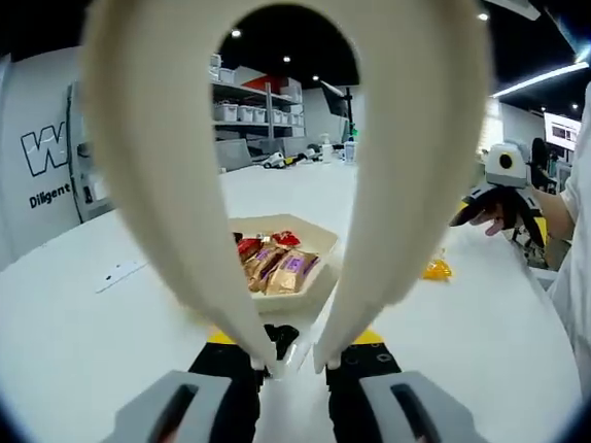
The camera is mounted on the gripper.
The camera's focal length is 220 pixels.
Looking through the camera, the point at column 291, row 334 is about 15.5 cm away.
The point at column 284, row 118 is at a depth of 372.4 cm.
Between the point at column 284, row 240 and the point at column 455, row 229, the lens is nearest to the point at column 284, row 240.
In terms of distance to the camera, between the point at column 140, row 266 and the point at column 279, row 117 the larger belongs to the point at column 279, row 117.
